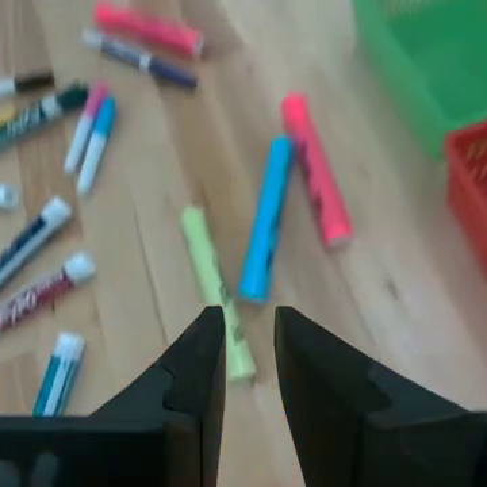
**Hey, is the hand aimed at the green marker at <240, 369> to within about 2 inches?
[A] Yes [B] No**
[B]

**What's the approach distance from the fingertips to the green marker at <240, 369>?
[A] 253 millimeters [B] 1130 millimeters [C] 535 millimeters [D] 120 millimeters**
[D]

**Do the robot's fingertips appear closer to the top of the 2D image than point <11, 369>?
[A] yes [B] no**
[A]

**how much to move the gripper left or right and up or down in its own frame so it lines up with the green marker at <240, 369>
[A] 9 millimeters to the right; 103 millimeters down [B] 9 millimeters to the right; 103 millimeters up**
[A]

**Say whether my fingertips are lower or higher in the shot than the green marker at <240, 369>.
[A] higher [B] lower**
[A]

